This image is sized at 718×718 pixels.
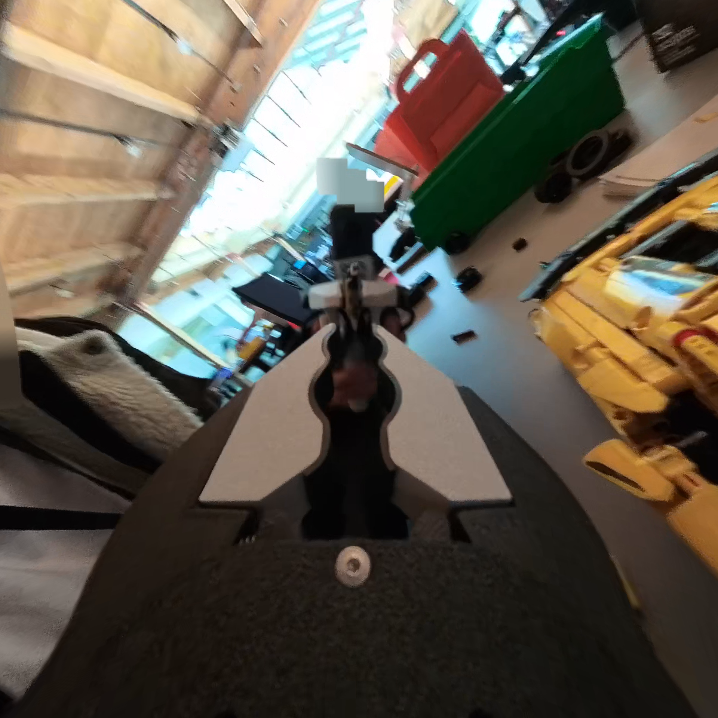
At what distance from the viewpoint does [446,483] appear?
0.218 ft

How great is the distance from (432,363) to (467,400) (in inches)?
9.01

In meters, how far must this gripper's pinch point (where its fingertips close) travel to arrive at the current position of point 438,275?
0.37

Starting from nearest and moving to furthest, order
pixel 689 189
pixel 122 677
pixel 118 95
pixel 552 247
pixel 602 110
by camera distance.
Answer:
1. pixel 122 677
2. pixel 689 189
3. pixel 552 247
4. pixel 602 110
5. pixel 118 95

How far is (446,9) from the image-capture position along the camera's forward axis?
443.2 cm

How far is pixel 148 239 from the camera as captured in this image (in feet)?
16.00

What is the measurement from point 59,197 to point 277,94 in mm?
3443

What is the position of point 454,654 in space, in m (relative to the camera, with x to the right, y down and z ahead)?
(0.013, 0.040, 0.041)

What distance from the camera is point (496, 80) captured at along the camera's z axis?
0.83m

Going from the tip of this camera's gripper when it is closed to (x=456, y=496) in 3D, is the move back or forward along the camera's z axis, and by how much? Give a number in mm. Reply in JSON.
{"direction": "back", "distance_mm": 88}

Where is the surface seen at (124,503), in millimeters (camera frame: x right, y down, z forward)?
(-203, 125, 260)

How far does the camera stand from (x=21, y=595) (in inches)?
7.20

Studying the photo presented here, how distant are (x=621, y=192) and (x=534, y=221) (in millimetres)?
98

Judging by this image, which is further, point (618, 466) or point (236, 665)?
point (618, 466)

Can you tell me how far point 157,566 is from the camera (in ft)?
0.17

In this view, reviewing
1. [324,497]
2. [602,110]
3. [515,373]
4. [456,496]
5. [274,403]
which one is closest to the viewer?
[456,496]

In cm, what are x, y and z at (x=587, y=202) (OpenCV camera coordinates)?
(22.3, -15.3, 29.5)

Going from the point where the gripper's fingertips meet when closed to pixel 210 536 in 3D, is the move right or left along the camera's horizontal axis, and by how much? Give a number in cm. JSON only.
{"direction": "left", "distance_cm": 2.7}

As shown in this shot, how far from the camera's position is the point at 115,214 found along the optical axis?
4.21m

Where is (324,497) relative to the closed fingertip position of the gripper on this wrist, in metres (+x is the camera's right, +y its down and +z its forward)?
(-0.029, 0.133, 0.104)

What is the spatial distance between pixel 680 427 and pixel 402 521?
152mm

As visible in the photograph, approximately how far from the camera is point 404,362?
0.11 m

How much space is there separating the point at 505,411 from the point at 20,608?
321 millimetres

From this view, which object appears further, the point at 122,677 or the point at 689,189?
the point at 689,189

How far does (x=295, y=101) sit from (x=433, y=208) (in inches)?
242.51

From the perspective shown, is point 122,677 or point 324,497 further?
point 324,497

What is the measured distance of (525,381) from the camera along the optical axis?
0.20 m
